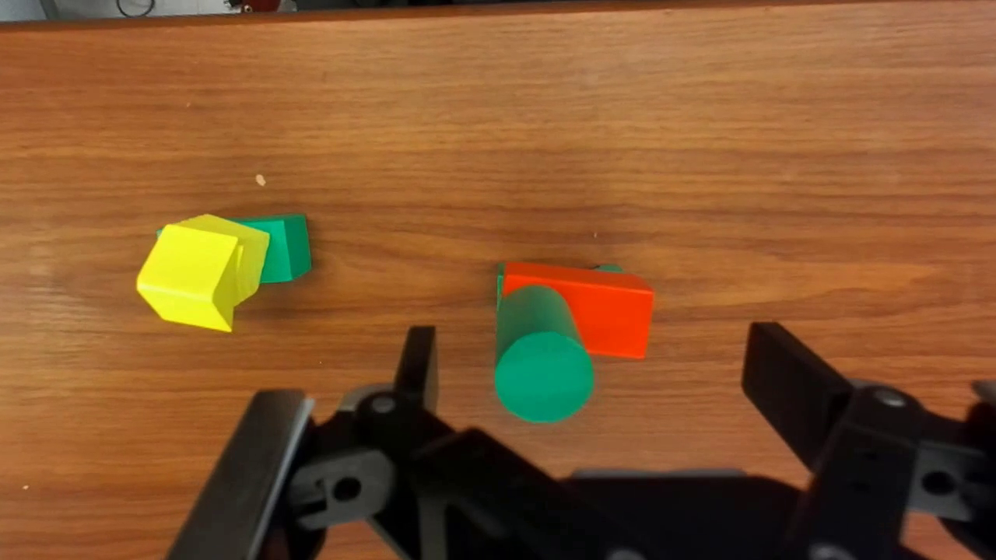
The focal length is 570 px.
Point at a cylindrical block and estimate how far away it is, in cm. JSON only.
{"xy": [545, 374], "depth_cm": 17.6}
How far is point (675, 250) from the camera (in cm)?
29.0
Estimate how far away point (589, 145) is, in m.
0.28
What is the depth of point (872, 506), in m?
0.08
